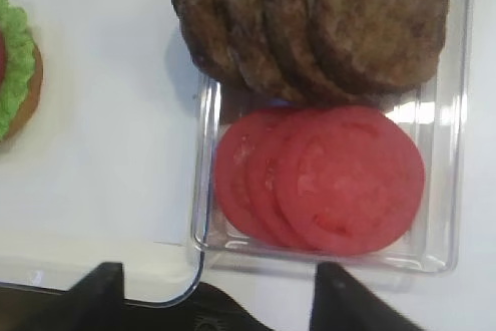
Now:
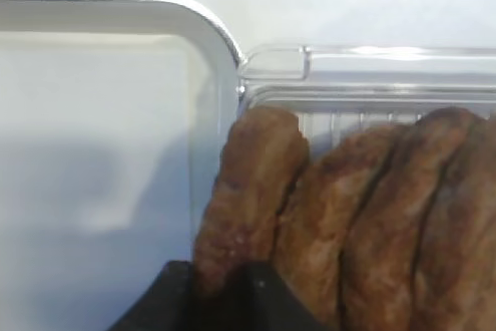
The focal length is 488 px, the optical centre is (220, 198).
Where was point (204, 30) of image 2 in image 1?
out of view
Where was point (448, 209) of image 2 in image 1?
out of view
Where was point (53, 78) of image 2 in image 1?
out of view
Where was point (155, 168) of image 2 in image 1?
hidden
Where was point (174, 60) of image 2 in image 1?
out of view
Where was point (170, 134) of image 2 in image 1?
out of view
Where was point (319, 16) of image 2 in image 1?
out of view
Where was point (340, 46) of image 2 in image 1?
out of view
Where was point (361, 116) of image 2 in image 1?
out of view
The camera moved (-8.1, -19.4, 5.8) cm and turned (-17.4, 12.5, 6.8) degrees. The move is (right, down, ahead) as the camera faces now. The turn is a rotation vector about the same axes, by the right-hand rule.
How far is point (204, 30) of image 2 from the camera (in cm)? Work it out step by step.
Same point in image 1: out of view, so can't triangulate
Depth ≈ 18.3 cm
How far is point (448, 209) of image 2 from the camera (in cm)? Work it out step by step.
Same point in image 1: out of view, so can't triangulate
Depth ≈ 13.5 cm
